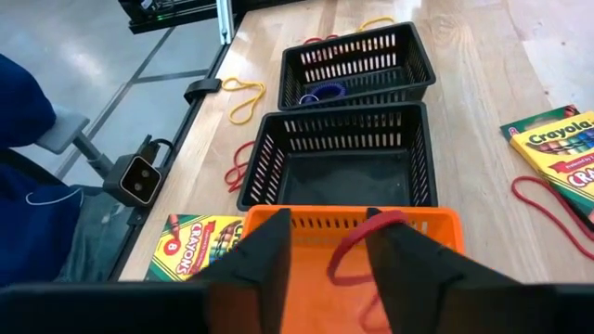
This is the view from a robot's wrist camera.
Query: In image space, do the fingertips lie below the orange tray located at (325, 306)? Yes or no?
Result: no
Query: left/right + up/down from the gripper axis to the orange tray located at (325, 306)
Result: right 11 mm and down 130 mm
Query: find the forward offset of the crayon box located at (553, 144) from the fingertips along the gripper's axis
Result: 153 mm
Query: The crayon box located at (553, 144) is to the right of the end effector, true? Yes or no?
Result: yes
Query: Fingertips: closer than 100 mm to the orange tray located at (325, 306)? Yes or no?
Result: no
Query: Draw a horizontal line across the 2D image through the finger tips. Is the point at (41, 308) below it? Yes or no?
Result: yes
